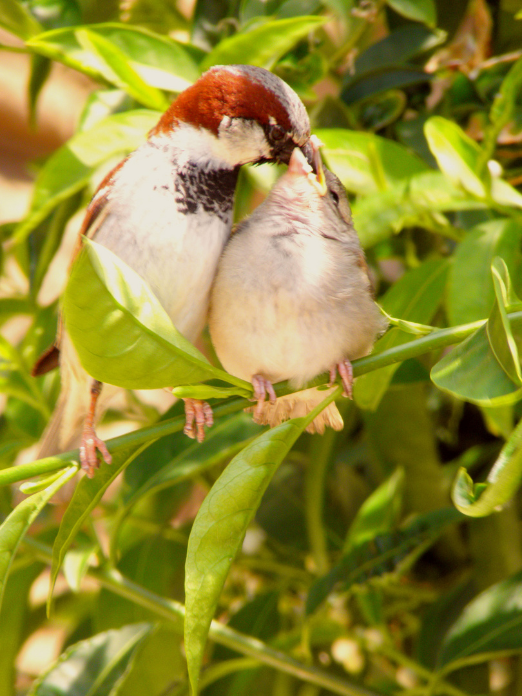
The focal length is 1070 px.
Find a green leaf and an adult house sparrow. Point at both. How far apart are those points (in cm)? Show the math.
Green leaf: pixel (87, 503), depth: about 28.1 cm
Adult house sparrow: pixel (175, 221), depth: about 33.9 cm
Offset in the image plane: about 8.3 cm
Depth offset = 33.9 - 28.1 = 5.8 cm
Total distance = sqrt(offset in the image plane^2 + depth offset^2) = sqrt(8.3^2 + 5.8^2) = 10.1 cm
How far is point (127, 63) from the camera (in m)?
0.379
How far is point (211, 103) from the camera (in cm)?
35.0
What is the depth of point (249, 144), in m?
0.351
